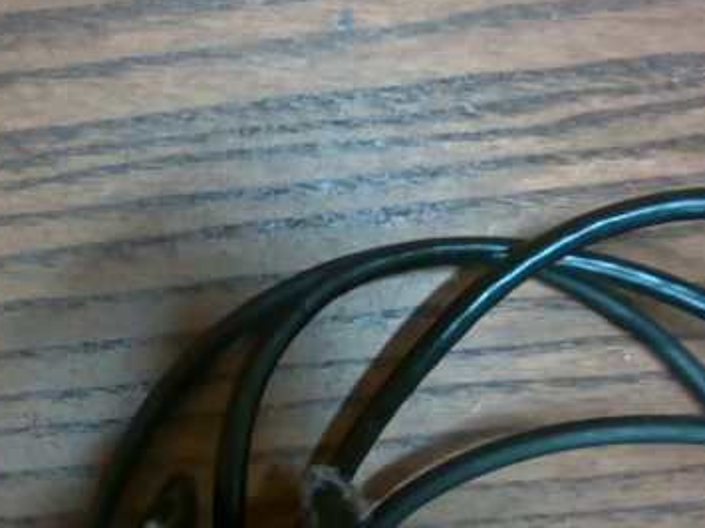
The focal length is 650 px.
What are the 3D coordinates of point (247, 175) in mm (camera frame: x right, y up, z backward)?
(-18, 15, -110)

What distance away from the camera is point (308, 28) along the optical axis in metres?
0.12

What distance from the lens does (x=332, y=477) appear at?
3.93 inches

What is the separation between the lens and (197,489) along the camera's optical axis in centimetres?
10.3

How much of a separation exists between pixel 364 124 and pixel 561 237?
0.126 feet

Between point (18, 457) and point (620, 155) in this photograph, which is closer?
point (18, 457)

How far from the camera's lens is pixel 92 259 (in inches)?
4.10

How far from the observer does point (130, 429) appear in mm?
102

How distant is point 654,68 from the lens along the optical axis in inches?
4.94

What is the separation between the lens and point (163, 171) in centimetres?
10.8

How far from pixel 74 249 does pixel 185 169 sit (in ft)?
0.08

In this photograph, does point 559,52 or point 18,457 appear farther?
point 559,52

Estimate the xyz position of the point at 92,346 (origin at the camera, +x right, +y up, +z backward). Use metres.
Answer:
(-0.043, -0.014, -0.103)

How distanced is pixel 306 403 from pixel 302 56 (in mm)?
60

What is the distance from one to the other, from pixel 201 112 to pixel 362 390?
0.06m

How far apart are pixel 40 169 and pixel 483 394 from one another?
0.09 metres

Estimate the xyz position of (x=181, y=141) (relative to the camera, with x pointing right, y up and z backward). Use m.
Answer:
(-0.030, 0.021, -0.109)

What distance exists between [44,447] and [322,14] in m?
0.09

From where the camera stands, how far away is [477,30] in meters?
0.12

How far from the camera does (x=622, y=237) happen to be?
0.397 feet
